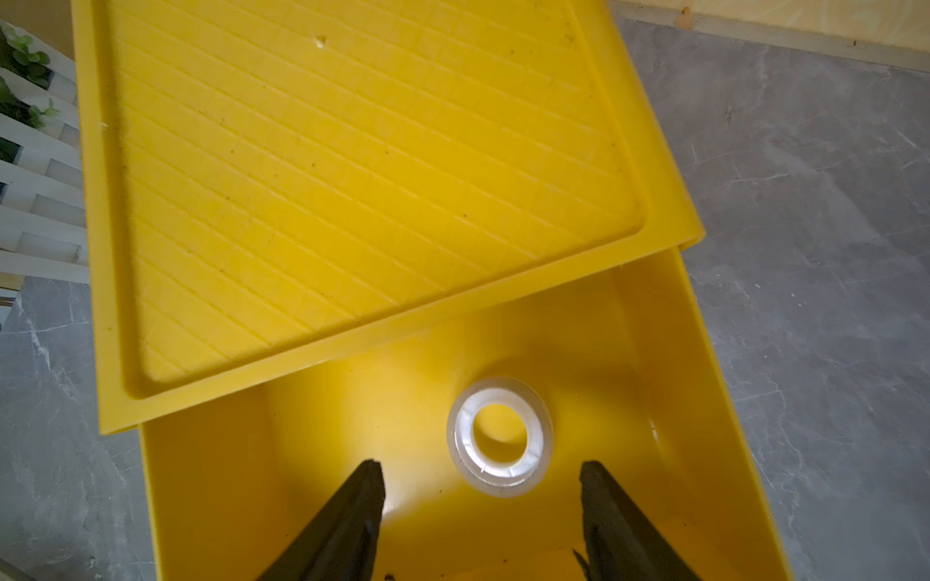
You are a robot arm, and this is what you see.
- the pulled-out top drawer at column 352, row 403 less than 60 mm from the end effector fingertips
Answer yes or no.
- no
